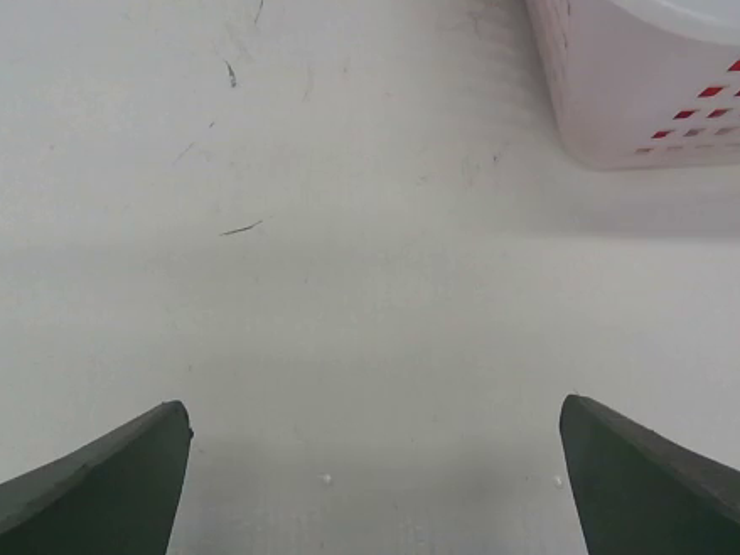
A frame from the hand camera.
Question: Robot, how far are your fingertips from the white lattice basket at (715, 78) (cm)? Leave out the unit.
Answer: 13.0

